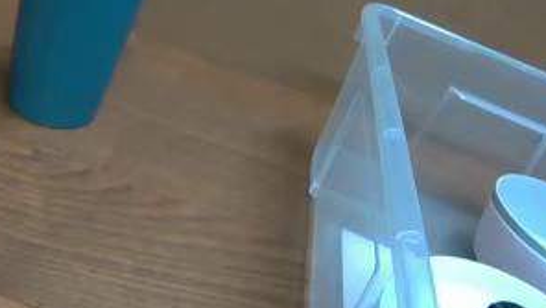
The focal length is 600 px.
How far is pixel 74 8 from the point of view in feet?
1.148

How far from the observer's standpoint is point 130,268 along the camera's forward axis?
1.088 feet

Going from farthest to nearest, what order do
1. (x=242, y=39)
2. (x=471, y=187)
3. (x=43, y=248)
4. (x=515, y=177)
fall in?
(x=242, y=39)
(x=471, y=187)
(x=515, y=177)
(x=43, y=248)

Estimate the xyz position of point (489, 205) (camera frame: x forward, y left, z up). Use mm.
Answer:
(451, -151, -35)

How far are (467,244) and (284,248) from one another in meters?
0.174

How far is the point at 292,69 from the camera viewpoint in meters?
0.625

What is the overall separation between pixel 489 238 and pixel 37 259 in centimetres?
30.1

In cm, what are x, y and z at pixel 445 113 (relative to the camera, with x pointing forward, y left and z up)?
(51.3, -13.9, 3.4)

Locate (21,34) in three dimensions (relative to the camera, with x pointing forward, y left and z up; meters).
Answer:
(0.373, 0.166, 0.079)

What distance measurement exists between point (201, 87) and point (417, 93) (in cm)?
18.7

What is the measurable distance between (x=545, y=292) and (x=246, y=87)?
11.87 inches

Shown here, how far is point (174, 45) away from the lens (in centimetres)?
60.1

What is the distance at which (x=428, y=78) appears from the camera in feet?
1.630

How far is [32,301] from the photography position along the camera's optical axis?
0.934ft

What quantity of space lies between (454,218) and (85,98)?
0.320m

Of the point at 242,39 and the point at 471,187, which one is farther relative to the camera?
the point at 242,39

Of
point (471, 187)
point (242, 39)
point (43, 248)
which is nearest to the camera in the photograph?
point (43, 248)

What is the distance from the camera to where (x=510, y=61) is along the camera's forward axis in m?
0.494

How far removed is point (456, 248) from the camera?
1.611 feet

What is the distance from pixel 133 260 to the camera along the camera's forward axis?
0.336m

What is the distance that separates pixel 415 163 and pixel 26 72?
0.330 metres

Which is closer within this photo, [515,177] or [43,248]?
[43,248]
